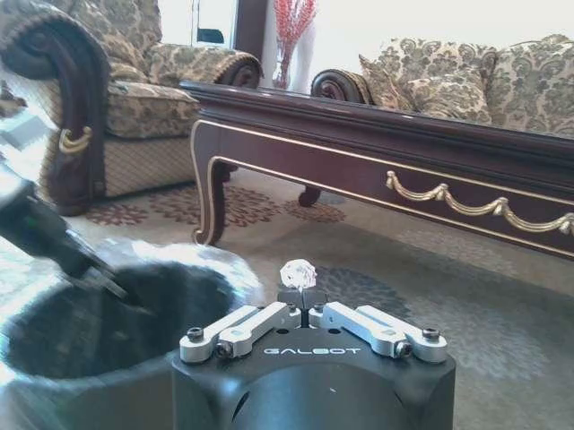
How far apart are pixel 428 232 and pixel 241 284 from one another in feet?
4.632

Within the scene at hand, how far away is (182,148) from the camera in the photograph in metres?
1.594

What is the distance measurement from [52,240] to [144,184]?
118.2 cm

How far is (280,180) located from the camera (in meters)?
2.098

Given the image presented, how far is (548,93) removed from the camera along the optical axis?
6.433ft

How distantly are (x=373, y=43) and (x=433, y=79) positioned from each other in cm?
78.7

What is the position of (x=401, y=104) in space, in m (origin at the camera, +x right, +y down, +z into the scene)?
(0.684, -0.650, 2.015)

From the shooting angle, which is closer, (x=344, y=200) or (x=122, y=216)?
(x=122, y=216)

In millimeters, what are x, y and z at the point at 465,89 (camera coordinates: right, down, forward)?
(1064, -747, 2031)

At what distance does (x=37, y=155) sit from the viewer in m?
1.145

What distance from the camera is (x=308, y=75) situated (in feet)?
9.879

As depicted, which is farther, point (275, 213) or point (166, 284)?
point (275, 213)

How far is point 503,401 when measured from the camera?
27.36 inches

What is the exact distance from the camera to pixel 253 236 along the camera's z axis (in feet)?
4.272

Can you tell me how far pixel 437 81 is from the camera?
2.084m

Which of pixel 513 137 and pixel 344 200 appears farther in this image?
pixel 344 200

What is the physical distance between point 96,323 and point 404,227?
144.6 cm

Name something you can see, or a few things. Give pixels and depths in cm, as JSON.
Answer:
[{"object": "gold ornament", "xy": [467, 209], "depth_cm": 71.0}]
